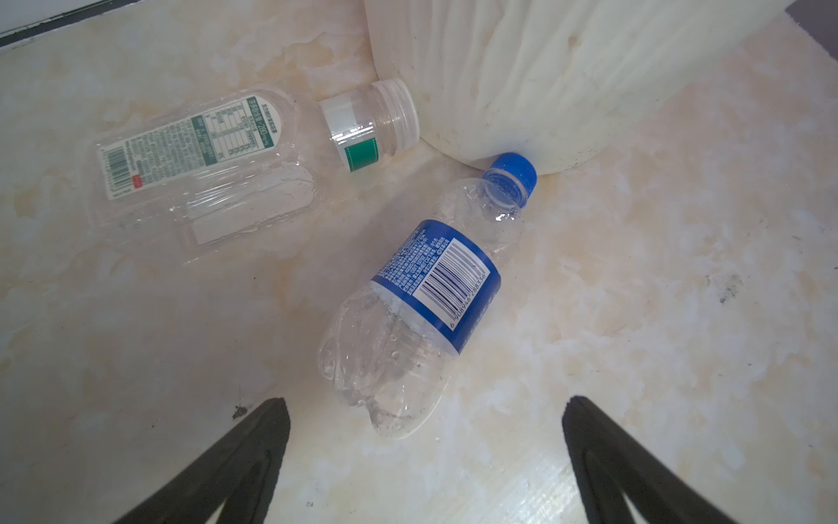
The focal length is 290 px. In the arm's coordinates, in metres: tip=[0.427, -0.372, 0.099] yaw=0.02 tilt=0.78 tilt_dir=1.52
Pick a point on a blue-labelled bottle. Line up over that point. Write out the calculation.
Blue-labelled bottle: pixel (437, 270)
Going straight down, the gripper lands at: (411, 386)
Error right in the picture ≈ 0.010 m
Error up in the picture ≈ 0.053 m
Picture right, in the arm's axes = (cos(yaw), sin(yaw)) = (cos(0.02), sin(0.02)) = (1.000, 0.020)
Picture up, in the arm's axes = (-sin(yaw), cos(yaw)) = (-0.020, 1.000)
Move = error right × picture right + error up × picture up = 0.010 × (1.000, 0.020) + 0.053 × (-0.020, 1.000) = (0.009, 0.053) m
New position = tip + move = (0.427, -0.372) + (0.009, 0.053) = (0.436, -0.319) m
Distance to move = √(0.009² + 0.053²) = 0.054 m
Lined up before the move (within 0.02 m)? 0.054 ≥ 0.02, so no
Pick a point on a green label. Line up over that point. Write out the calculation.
Green label: pixel (362, 153)
Going straight down, the gripper lands at: (411, 386)
Error right in the picture ≈ -0.031 m
Error up in the picture ≈ 0.121 m
Picture right, in the arm's axes = (cos(yaw), sin(yaw)) = (cos(0.02), sin(0.02)) = (1.000, 0.020)
Picture up, in the arm's axes = (-sin(yaw), cos(yaw)) = (-0.020, 1.000)
Move = error right × picture right + error up × picture up = -0.031 × (1.000, 0.020) + 0.121 × (-0.020, 1.000) = (-0.033, 0.120) m
New position = tip + move = (0.427, -0.372) + (-0.033, 0.120) = (0.394, -0.252) m
Distance to move = √((-0.033)² + 0.120²) = 0.124 m
Lined up before the move (within 0.02 m)? 0.124 ≥ 0.02, so no
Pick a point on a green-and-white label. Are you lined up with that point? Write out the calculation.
Green-and-white label: pixel (237, 129)
Going straight down, the gripper lands at: (411, 386)
Error right in the picture ≈ -0.087 m
Error up in the picture ≈ 0.114 m
Picture right, in the arm's axes = (cos(yaw), sin(yaw)) = (cos(0.02), sin(0.02)) = (1.000, 0.020)
Picture up, in the arm's axes = (-sin(yaw), cos(yaw)) = (-0.020, 1.000)
Move = error right × picture right + error up × picture up = -0.087 × (1.000, 0.020) + 0.114 × (-0.020, 1.000) = (-0.089, 0.112) m
New position = tip + move = (0.427, -0.372) + (-0.089, 0.112) = (0.338, -0.260) m
Distance to move = √((-0.089)² + 0.112²) = 0.143 m
Lined up (within 0.02 m)? 0.143 ≥ 0.02, so no
